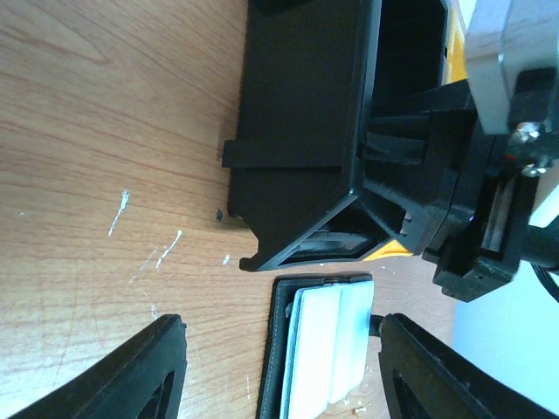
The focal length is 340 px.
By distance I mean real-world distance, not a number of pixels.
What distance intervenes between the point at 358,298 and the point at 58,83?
0.267 m

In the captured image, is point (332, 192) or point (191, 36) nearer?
point (332, 192)

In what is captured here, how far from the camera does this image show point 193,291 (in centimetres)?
17.3

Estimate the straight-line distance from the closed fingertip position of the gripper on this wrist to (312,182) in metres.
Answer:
0.069

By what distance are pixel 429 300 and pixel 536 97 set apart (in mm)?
517

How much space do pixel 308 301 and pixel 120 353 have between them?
0.580ft

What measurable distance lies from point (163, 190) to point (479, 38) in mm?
129

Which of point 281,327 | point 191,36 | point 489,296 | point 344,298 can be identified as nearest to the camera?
point 191,36

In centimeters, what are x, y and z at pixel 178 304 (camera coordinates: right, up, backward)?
(-4.8, -4.6, -16.6)

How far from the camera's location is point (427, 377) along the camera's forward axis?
0.225 ft

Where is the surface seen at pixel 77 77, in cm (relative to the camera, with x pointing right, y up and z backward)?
(-7.3, 4.9, -12.4)

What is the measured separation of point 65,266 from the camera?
0.411 feet

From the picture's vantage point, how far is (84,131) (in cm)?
12.7

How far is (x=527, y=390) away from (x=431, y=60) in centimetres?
75.0

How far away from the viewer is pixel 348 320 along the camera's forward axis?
29.0 cm

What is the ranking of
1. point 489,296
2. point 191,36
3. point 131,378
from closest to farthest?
point 131,378, point 191,36, point 489,296

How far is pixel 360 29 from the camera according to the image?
0.434 feet

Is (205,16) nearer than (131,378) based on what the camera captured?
No

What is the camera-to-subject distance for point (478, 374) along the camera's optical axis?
60mm

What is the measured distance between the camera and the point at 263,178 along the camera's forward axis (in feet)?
0.543

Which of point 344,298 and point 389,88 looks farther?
point 344,298

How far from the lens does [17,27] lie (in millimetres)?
109

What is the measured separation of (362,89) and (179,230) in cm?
10.2

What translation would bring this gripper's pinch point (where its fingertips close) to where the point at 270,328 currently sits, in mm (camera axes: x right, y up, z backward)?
(-5, -42, -127)

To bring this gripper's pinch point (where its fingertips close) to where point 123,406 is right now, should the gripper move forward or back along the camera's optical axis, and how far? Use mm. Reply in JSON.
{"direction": "back", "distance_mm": 31}

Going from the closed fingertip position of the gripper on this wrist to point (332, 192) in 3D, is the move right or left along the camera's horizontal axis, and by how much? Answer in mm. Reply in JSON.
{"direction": "right", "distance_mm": 20}

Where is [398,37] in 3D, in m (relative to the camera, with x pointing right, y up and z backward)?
(0.085, 0.120, -0.235)
